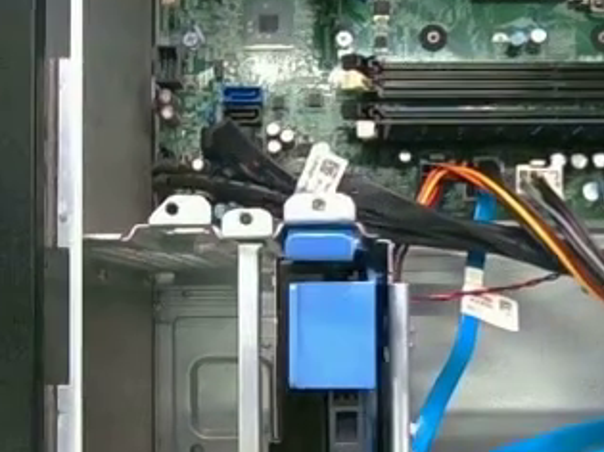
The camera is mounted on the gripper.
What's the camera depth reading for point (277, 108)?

33.5 centimeters

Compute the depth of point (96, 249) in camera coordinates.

21.2 centimeters

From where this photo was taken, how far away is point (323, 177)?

26.0 centimeters

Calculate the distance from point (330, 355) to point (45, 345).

6.6 centimeters

